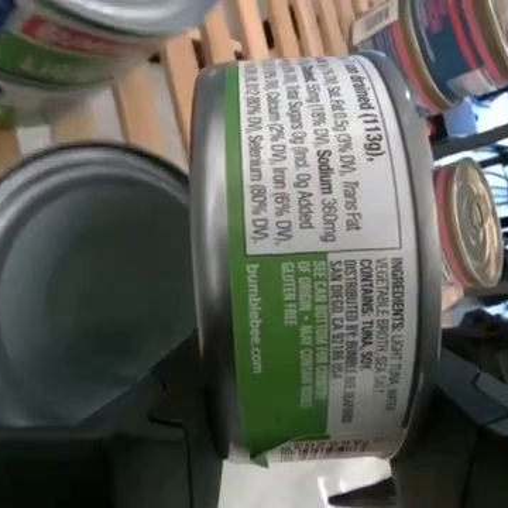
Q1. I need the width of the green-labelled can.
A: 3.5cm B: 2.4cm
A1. A

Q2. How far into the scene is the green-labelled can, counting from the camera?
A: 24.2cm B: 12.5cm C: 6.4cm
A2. C

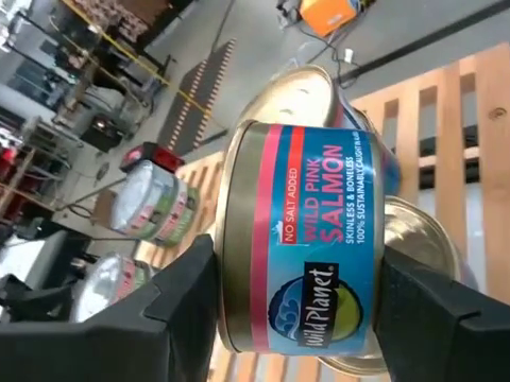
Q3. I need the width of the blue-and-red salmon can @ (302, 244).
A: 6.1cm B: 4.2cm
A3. B

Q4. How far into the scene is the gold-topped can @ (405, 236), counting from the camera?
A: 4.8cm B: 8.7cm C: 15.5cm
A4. C

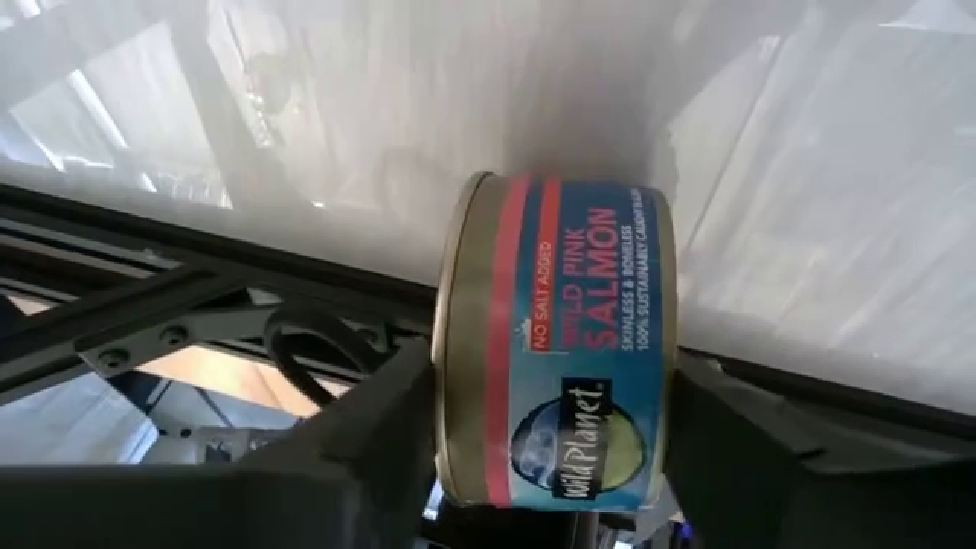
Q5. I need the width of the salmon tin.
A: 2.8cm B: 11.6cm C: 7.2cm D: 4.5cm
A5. D

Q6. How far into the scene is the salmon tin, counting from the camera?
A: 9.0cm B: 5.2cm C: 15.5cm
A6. A

